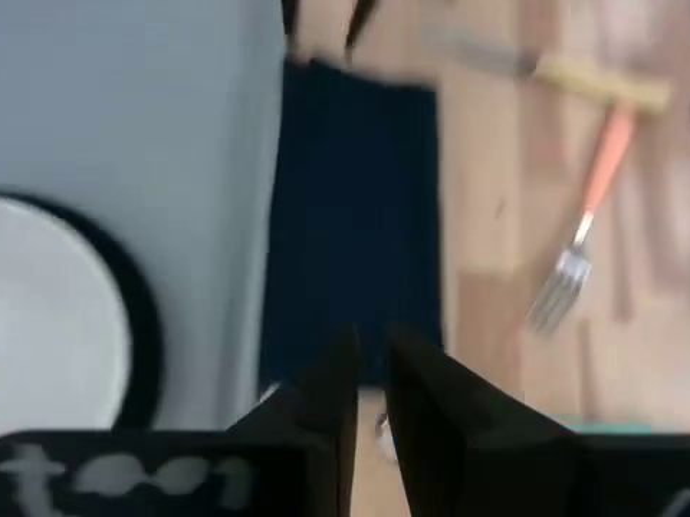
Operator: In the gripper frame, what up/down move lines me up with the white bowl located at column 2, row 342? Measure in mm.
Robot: 76 down
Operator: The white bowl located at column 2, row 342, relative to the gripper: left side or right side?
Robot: left
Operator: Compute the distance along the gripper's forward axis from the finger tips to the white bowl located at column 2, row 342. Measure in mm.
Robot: 133
